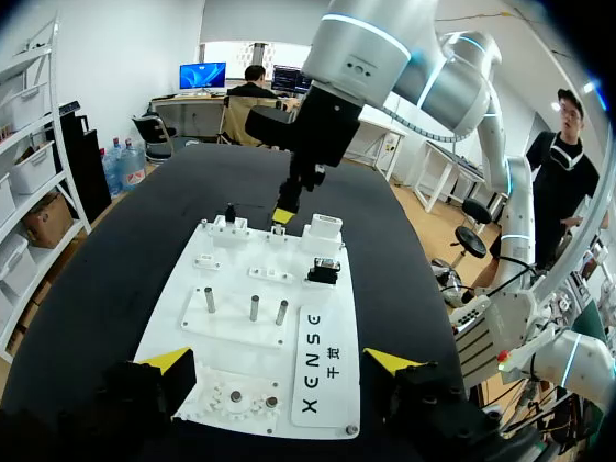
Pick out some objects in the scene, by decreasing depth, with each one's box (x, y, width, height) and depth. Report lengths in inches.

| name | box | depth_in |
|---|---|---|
| white desk | [345, 112, 62, 69] | 98.4 |
| computer monitor | [271, 65, 40, 28] | 85.1 |
| black office chair | [432, 199, 60, 89] | 57.7 |
| black office chair | [133, 111, 68, 54] | 38.3 |
| white assembly board | [135, 215, 225, 224] | 9.6 |

